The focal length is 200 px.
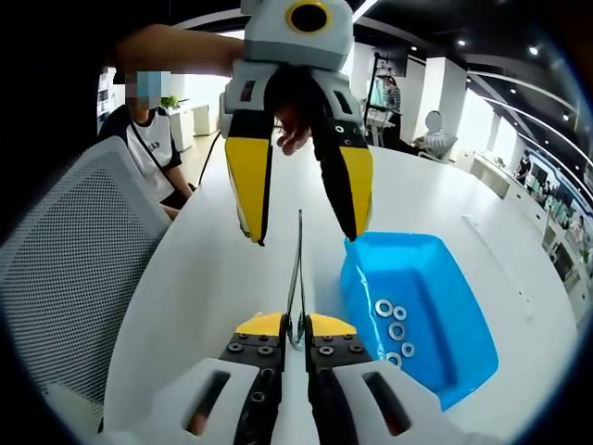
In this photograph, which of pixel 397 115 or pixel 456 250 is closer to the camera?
pixel 456 250

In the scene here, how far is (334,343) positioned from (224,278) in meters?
0.142

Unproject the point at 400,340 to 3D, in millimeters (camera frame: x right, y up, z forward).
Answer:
(94, -104, 139)

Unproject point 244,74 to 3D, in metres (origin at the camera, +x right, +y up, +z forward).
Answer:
(-0.035, 0.099, 0.096)

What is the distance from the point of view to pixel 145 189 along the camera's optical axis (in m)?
0.205

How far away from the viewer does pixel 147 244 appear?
0.207m

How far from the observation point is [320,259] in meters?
0.218

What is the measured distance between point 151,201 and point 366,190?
10.58 inches

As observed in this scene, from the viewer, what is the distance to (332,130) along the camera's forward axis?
0.100 meters

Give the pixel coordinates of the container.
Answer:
(462, 334)

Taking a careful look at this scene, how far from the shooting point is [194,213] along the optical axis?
26.2cm

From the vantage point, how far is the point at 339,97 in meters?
0.108

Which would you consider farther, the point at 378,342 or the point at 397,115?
the point at 397,115

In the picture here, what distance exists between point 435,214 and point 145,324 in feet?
1.574

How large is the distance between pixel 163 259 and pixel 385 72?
2.048 m

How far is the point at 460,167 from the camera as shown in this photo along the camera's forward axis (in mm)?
2168

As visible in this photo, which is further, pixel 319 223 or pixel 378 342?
pixel 319 223

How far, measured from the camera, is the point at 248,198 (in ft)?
0.273
